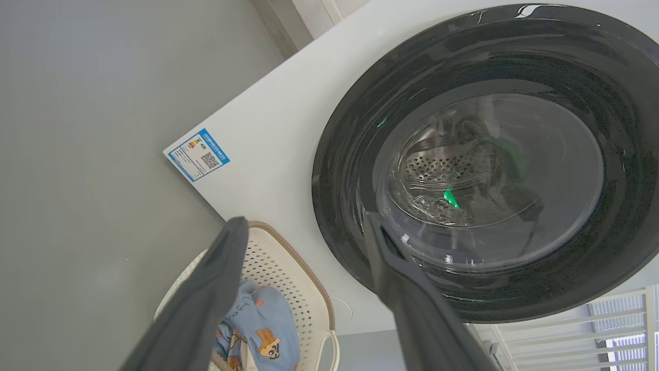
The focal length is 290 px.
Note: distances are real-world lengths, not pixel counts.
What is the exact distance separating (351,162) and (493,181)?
23.1cm

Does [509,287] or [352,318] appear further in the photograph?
[352,318]

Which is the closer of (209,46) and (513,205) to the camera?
(513,205)

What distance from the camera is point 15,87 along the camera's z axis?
330 mm

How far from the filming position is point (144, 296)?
401 millimetres

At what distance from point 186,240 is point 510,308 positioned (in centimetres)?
53.3

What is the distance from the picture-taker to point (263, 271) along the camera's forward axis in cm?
54.6

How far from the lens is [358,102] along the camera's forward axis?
1.118ft

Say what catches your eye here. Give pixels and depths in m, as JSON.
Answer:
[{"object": "basket", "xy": [291, 273], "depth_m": 0.544}, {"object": "door", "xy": [504, 166], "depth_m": 0.435}]

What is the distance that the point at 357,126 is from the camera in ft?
1.176

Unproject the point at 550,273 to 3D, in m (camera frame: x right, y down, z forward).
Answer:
(0.324, 0.129, 0.444)

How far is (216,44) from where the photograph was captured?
2.352ft

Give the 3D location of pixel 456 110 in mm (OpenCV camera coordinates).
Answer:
(167, -100, 391)

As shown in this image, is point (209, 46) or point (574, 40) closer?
point (574, 40)

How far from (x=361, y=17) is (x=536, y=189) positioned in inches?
13.78

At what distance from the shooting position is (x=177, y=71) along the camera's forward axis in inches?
22.80

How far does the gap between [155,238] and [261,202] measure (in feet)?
0.562

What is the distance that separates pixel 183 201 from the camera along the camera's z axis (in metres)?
0.504
